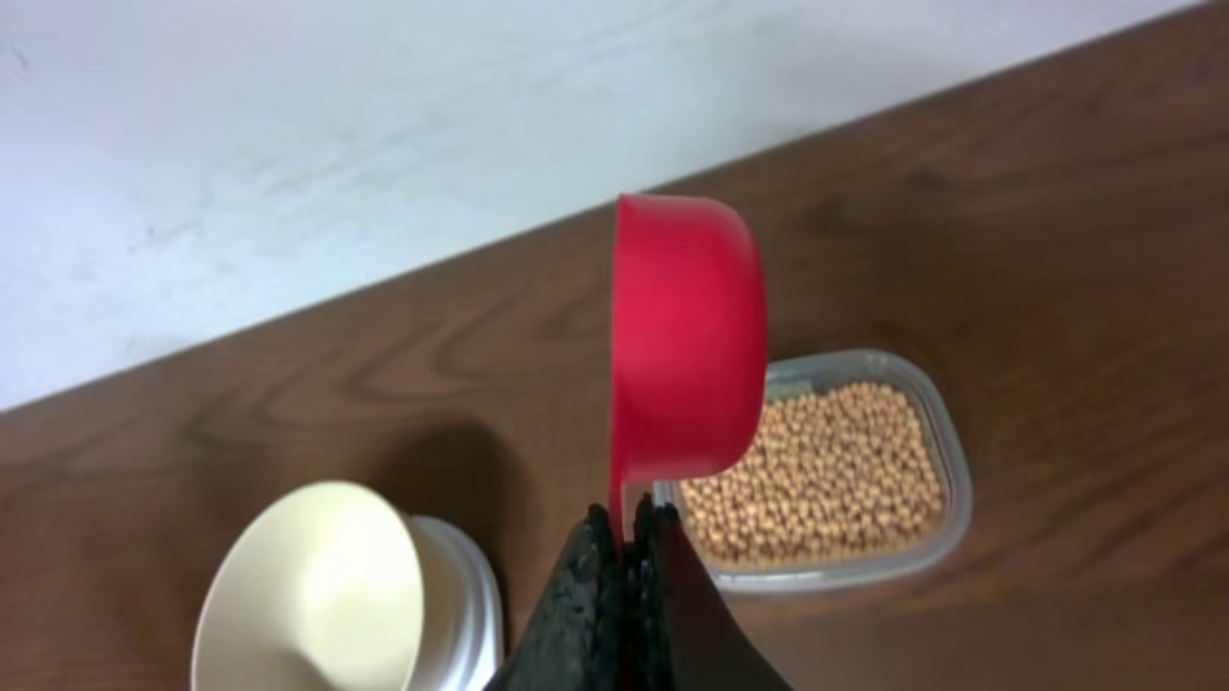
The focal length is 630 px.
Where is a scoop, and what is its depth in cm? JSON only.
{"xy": [688, 342], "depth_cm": 9.4}
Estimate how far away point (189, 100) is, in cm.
40.4
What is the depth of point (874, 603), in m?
0.36
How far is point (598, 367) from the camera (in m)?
0.48
